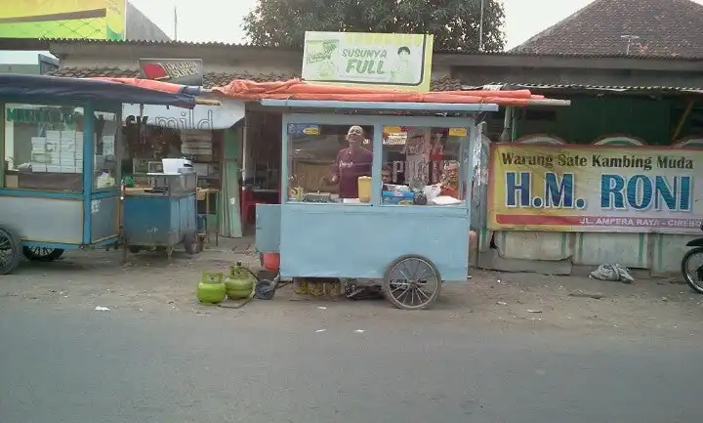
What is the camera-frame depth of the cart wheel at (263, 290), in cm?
746.9
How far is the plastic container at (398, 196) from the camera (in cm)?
735.2
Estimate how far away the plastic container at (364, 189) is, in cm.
734.8
